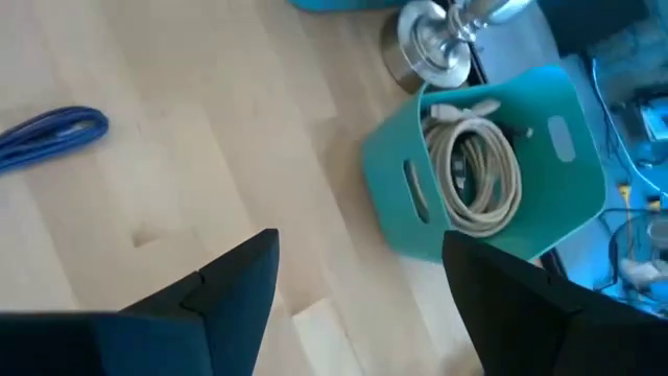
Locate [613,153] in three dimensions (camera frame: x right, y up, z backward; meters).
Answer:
(2.009, 0.243, -2.409)

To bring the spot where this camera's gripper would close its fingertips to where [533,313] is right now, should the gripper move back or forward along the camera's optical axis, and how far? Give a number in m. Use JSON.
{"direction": "back", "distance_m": 0.042}

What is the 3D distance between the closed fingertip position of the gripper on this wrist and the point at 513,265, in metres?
0.043

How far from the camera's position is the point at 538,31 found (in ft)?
7.249

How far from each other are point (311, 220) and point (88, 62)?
0.237 meters

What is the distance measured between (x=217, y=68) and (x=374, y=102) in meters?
0.183

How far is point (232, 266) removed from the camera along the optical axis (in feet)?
0.252

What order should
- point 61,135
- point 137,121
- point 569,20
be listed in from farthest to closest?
1. point 569,20
2. point 137,121
3. point 61,135

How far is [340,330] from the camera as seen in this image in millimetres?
338

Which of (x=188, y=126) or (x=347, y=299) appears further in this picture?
(x=347, y=299)

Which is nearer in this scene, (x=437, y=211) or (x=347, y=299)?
(x=437, y=211)

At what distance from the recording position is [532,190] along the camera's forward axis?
0.452 meters

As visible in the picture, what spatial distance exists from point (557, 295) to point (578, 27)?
9.194 ft

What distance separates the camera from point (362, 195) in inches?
14.96

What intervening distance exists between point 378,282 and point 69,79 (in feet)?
1.106

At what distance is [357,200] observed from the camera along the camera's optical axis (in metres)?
0.376

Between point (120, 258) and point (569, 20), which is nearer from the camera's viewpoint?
point (120, 258)

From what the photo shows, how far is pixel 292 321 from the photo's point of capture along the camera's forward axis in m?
0.317

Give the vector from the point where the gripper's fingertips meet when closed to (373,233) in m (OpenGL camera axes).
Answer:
(0.034, -0.033, -0.268)

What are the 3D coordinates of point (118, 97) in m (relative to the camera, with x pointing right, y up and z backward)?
(-0.181, 0.075, -0.284)

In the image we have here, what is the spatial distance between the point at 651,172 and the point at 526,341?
3479mm

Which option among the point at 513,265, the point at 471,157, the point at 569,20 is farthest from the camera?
the point at 569,20

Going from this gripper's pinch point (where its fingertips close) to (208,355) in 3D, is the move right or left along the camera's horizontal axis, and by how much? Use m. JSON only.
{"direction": "left", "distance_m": 0.033}

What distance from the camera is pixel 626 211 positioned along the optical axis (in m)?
2.301

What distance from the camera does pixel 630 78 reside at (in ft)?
8.288

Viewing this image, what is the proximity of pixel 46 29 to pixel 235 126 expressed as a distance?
0.162 metres

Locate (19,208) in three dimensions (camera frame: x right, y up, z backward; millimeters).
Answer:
(-225, -15, -241)
